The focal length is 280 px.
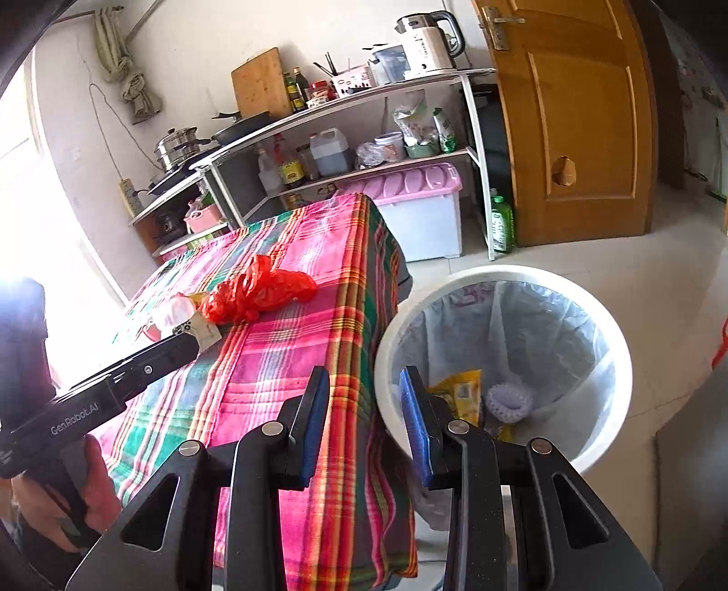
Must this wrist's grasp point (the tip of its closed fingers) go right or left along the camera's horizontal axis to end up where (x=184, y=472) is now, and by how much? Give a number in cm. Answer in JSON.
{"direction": "left", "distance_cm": 4.9}

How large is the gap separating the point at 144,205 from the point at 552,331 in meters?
1.806

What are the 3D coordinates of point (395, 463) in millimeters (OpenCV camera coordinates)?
(29, 138, 218)

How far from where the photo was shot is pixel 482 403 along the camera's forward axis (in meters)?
0.345

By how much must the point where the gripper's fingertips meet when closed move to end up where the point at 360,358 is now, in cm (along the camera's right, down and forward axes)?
(-0.3, 0.5, 9.5)

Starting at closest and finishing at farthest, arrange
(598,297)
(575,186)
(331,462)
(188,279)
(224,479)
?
(224,479), (331,462), (188,279), (598,297), (575,186)

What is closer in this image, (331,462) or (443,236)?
(331,462)

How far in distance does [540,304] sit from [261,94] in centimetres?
142.9

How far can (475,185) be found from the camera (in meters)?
1.162

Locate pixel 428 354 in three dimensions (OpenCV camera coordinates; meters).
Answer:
(0.075, 0.055, 0.311)

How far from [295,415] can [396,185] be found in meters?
1.080

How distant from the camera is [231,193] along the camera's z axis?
1.047m

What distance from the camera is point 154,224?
1244 mm

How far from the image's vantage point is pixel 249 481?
5.4 centimetres

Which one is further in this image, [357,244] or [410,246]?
[410,246]

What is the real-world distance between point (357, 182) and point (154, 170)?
4.291 feet

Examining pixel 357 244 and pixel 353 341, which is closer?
pixel 353 341

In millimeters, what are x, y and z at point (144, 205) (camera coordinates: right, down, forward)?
(-1231, -569, 1156)

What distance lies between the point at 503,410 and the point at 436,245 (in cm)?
85.0

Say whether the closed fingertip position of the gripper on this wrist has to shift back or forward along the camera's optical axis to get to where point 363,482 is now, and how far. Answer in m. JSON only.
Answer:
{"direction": "forward", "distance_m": 0.026}

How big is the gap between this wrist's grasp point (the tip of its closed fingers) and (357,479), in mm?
74

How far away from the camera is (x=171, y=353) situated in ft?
0.450

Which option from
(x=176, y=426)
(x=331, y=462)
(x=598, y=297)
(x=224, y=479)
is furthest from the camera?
(x=598, y=297)

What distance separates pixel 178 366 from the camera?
5.56 inches

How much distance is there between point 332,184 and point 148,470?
4.342ft

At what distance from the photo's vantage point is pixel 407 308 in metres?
0.289

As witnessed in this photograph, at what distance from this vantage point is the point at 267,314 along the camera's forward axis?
285 millimetres
